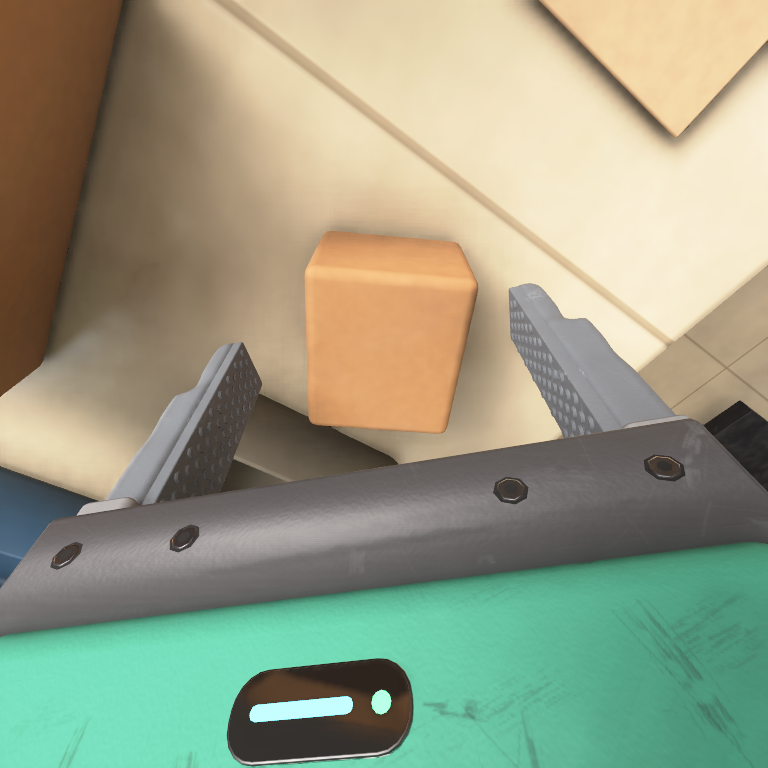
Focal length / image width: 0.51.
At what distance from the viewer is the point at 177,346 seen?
211mm

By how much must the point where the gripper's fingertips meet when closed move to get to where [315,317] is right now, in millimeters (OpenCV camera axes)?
(-21, -7, -7)

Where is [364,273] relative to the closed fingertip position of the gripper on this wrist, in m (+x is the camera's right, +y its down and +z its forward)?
(-0.004, -0.020, -0.014)

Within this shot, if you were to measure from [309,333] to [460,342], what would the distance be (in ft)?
0.18

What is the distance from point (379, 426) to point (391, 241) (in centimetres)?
7.6

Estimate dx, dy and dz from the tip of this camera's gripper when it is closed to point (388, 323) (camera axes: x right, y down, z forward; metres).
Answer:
(0.004, -0.005, -0.006)

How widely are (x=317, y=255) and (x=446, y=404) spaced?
0.248 ft

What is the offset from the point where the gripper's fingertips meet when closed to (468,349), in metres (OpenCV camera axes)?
(0.046, -0.001, 0.057)

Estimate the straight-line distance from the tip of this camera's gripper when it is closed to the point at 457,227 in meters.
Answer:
0.07

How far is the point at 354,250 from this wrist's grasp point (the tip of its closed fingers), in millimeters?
34

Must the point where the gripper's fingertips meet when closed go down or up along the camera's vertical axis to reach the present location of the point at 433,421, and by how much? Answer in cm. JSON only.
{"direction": "down", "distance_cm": 3.2}

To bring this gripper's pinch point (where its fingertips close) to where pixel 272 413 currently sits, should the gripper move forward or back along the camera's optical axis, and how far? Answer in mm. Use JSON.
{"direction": "forward", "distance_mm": 66}

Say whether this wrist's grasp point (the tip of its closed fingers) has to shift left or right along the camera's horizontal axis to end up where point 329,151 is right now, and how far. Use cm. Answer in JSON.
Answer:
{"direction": "left", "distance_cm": 1.8}

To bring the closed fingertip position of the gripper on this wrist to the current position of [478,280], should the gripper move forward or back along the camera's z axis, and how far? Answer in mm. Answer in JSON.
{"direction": "forward", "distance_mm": 37}

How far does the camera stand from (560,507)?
0.180ft

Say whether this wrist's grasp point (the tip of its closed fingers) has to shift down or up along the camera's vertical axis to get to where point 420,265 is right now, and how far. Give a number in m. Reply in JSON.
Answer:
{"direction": "up", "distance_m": 0.025}

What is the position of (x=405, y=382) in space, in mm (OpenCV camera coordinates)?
(8, -1, 161)

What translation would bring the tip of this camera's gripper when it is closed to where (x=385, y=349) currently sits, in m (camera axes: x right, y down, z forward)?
(0.003, 0.004, 0.000)

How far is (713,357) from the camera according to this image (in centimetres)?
113.1

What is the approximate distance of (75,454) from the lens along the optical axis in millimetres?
256
